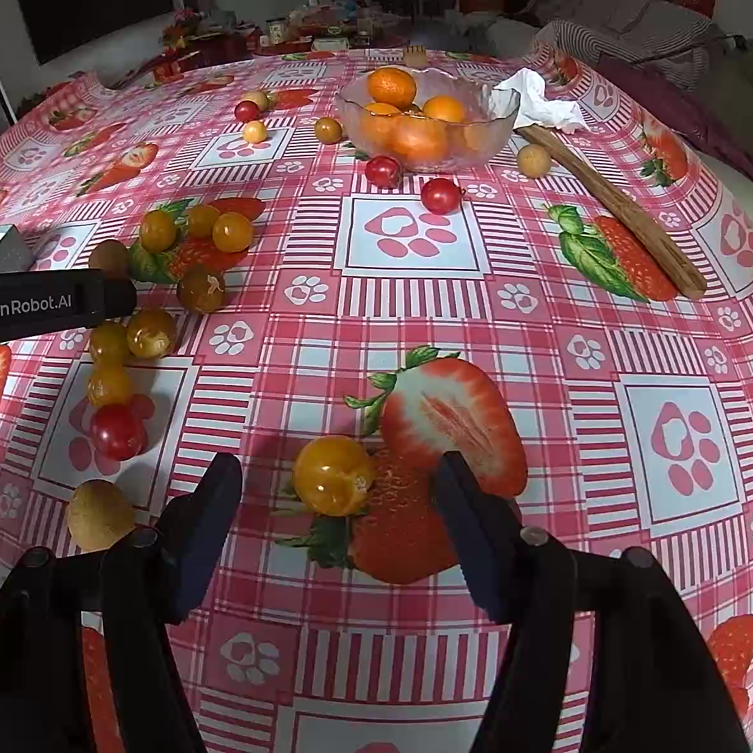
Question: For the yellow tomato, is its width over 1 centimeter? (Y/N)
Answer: Y

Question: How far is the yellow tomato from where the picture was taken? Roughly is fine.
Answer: About 11 centimeters.

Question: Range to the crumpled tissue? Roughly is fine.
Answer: Close to 25 centimeters.

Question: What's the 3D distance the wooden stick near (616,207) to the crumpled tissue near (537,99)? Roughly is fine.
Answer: That's roughly 14 centimeters.

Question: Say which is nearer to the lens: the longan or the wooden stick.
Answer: The longan is closer.

